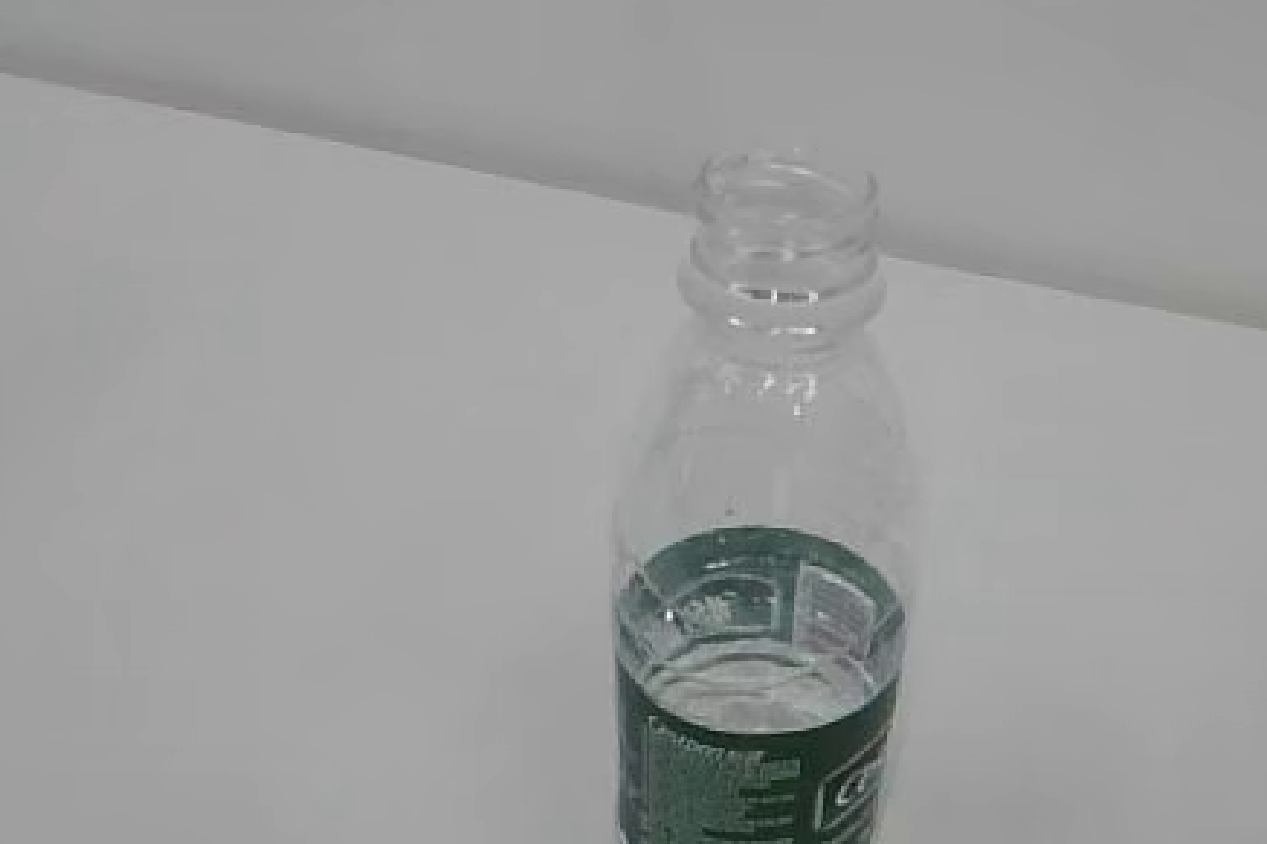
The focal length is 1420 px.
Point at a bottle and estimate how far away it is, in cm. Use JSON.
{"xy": [769, 494], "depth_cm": 24.6}
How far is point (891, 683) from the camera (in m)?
0.283
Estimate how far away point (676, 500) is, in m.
0.248
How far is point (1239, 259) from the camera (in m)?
0.551
